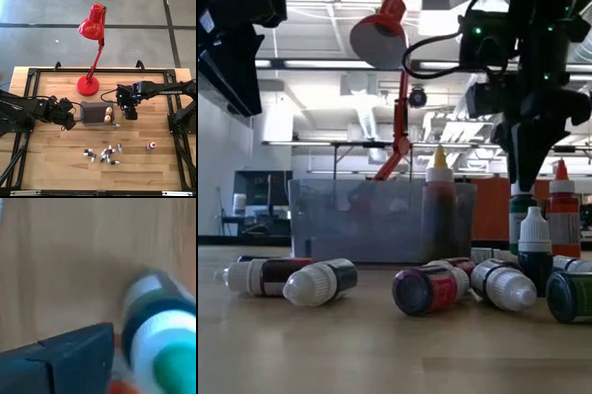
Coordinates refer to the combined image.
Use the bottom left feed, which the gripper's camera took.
the green-capped bottle at (169,354) z distance from camera = 0.092 metres
the spot at pixel (2,333) camera depth = 0.202 metres
the spot at pixel (177,206) distance from viewpoint = 0.180 metres
depth at the spot at pixel (78,285) = 0.193 metres
the spot at pixel (54,232) z-depth = 0.188 metres
depth at the spot at pixel (132,244) = 0.186 metres
